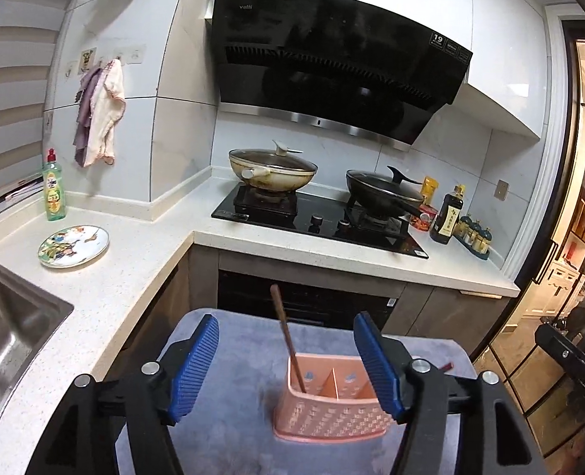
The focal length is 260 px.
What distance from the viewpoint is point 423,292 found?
776 mm

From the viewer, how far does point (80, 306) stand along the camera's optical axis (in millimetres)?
326

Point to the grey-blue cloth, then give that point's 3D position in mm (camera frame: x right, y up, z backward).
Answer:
[218, 456], at (-100, -300, -241)

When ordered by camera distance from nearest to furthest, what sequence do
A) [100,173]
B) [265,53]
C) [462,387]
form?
[462,387] < [100,173] < [265,53]

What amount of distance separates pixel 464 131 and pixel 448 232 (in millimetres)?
603

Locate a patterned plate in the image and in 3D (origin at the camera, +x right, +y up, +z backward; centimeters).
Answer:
[73, 247], at (-52.7, -1.6, -44.8)

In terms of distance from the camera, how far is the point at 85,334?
0.933ft

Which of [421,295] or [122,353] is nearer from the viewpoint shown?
[122,353]

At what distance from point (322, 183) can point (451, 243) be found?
70.0 centimetres

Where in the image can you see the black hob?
(317,225)

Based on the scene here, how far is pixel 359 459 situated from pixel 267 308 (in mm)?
582

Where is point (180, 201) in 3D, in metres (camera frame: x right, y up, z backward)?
(-0.393, 0.130, -0.831)

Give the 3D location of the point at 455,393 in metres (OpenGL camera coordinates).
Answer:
(0.055, -0.051, -0.060)

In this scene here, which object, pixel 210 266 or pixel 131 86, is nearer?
pixel 131 86

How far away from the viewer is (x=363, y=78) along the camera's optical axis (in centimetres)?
80.5

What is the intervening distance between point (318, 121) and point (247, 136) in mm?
335

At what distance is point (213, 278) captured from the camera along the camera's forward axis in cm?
75.4

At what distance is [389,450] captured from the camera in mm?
275

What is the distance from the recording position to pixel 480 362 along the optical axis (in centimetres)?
102.0

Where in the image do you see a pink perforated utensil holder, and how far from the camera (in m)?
(332,399), 0.232 m

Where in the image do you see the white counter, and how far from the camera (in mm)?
(126,278), 430 mm

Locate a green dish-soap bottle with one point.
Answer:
[53, 187]

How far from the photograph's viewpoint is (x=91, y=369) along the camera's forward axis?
239 mm
